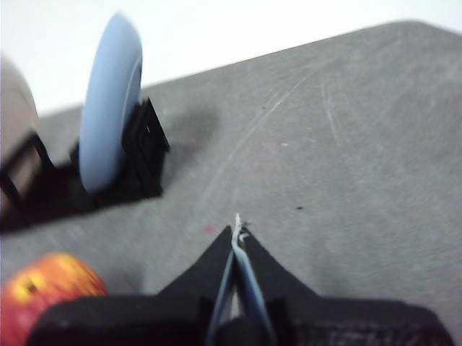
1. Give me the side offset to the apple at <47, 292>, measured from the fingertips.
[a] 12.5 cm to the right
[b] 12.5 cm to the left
b
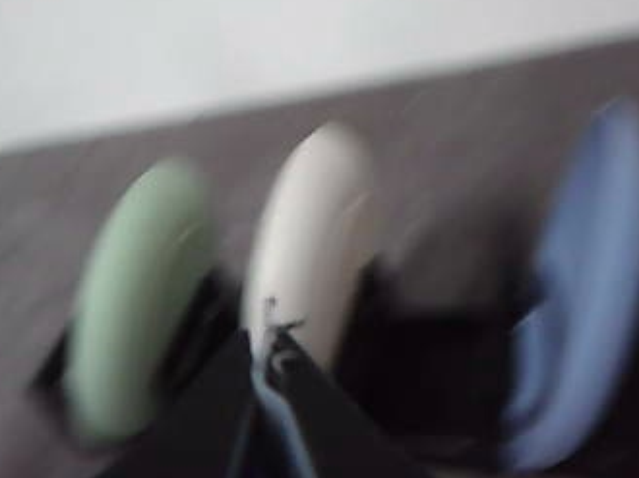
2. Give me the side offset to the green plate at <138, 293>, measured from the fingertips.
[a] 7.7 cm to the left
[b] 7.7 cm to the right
a
